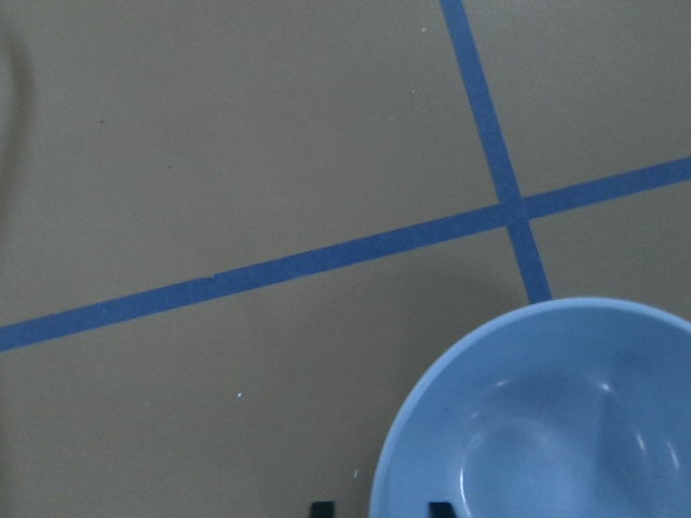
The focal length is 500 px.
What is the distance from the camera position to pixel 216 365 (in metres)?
0.203

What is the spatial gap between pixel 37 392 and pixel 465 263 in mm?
182

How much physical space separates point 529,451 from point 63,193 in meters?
0.218

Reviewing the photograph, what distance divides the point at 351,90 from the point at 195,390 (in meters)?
0.143

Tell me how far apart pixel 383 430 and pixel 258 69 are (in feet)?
0.536

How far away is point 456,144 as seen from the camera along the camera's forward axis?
0.717 feet

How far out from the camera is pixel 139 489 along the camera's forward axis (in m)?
0.196

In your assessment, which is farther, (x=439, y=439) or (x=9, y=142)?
(x=9, y=142)

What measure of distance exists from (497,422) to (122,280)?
0.530ft

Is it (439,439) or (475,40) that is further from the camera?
(475,40)

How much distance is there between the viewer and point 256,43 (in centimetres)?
22.3

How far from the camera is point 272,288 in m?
0.208

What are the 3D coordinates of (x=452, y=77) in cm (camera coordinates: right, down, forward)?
(4.8, -8.2, 22.3)

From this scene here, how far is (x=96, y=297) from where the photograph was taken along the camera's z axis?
0.676ft

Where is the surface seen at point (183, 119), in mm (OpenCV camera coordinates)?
(-71, -62, 218)

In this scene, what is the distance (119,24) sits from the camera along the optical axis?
0.733 ft

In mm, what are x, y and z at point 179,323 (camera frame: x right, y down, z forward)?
(-68, 25, 205)

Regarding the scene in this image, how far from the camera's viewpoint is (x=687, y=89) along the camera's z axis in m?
0.224

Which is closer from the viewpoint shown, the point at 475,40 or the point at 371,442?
the point at 371,442

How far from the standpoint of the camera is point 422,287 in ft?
0.687

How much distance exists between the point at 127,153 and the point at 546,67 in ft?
0.618
